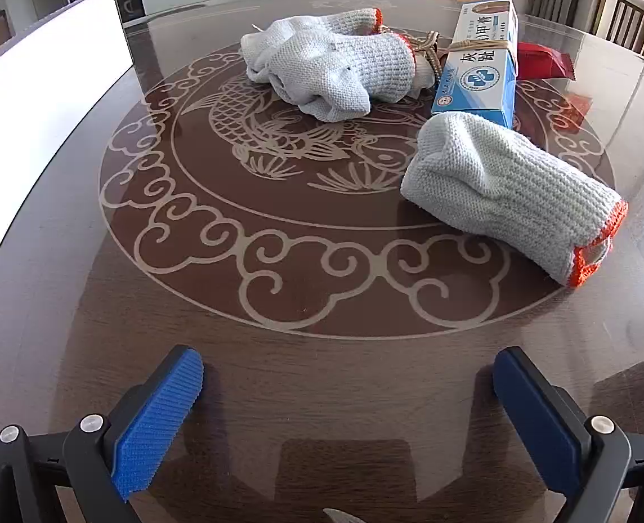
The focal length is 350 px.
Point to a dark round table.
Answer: (331, 310)
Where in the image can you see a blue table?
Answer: No blue table visible
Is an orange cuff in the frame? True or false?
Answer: True
